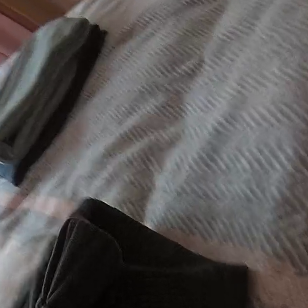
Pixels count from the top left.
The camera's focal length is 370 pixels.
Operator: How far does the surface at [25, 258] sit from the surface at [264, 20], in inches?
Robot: 13.9
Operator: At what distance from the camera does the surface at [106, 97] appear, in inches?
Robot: 18.7
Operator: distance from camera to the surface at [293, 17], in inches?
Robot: 10.1
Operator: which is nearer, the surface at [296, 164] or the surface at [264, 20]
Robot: surface at [296, 164]
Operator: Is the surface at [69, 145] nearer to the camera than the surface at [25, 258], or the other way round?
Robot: surface at [25, 258]
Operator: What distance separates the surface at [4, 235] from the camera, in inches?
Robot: 19.7
